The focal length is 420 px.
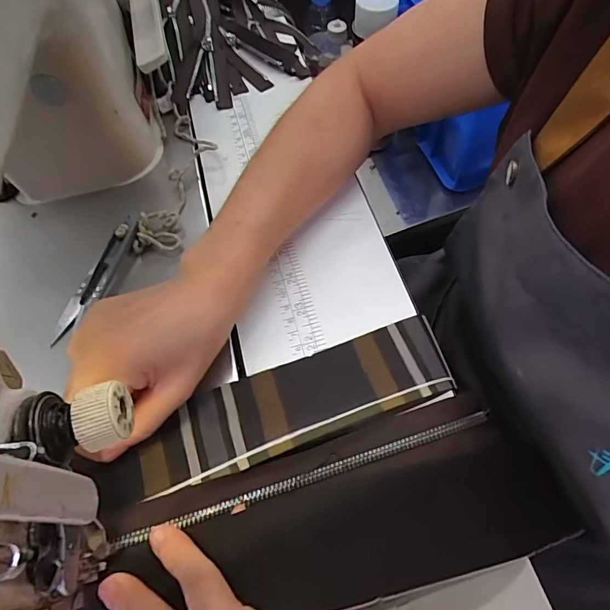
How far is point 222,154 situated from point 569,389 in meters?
0.30

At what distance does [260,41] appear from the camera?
0.40 m

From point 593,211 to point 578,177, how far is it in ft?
0.06

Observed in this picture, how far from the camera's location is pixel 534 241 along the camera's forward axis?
0.19 metres

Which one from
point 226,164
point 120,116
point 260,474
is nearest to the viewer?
point 260,474

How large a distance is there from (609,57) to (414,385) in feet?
0.64

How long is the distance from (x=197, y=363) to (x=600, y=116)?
9.47 inches

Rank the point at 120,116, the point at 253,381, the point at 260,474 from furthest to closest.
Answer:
the point at 120,116 → the point at 253,381 → the point at 260,474

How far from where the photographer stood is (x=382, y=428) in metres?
0.25

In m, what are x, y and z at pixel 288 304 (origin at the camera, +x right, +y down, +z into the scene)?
(-0.011, -0.001, 0.290)

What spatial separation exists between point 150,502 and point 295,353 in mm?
113

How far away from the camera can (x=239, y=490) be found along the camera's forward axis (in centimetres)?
23.9

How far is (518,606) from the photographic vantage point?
0.21 m

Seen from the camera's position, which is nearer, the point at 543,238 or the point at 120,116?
the point at 543,238

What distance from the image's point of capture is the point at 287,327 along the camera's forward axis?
0.28 metres

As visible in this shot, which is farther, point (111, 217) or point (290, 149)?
point (111, 217)

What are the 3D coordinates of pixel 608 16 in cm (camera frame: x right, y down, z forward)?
(14.2, -13.5, 17.9)

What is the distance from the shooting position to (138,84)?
35.3 centimetres

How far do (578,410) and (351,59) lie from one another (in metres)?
0.27

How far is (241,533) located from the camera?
22.0cm

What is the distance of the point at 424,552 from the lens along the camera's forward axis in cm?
21.2

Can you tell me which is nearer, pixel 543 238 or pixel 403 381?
pixel 543 238

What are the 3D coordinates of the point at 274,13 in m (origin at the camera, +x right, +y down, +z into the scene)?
(-0.033, -0.311, 0.428)
